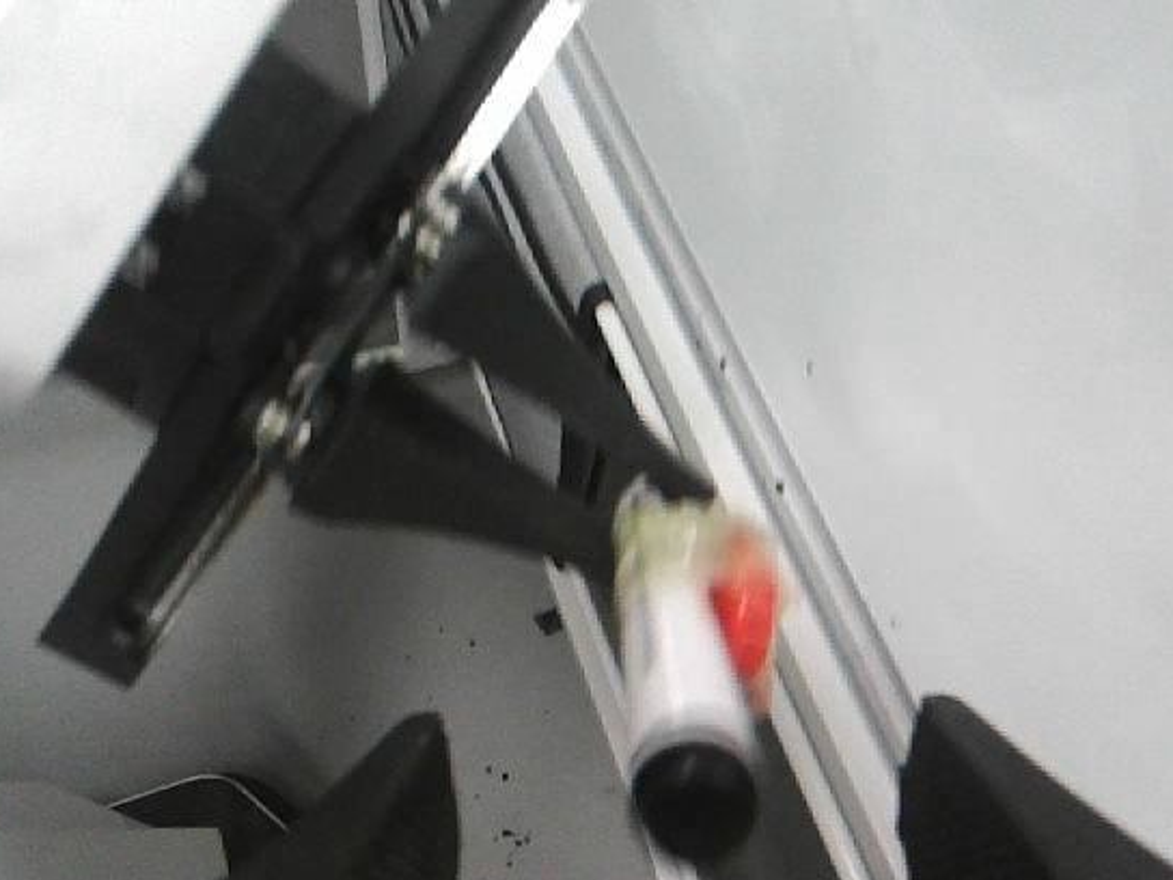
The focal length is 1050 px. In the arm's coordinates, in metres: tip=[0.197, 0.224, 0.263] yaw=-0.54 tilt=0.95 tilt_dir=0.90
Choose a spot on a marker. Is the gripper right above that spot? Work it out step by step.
Marker: at (682, 691)
Spot straight below the gripper: (694, 781)
Error right in the picture ≈ 0.000 m
Error up in the picture ≈ 0.010 m
Picture right, in the arm's axes = (cos(yaw), sin(yaw)) = (cos(-0.54), sin(-0.54)) = (0.858, -0.514)
Picture up, in the arm's axes = (-sin(yaw), cos(yaw)) = (0.514, 0.858)
Move = error right * picture right + error up * picture up = 0.000 * (0.858, -0.514) + 0.010 * (0.514, 0.858) = (0.005, 0.009) m
New position = tip + move = (0.197, 0.224) + (0.005, 0.009) = (0.202, 0.233) m
Distance to move = sqrt(0.005^2 + 0.009^2) = 0.010 m
Lined up (within 0.02 m)? 0.010 < 0.02, so yes
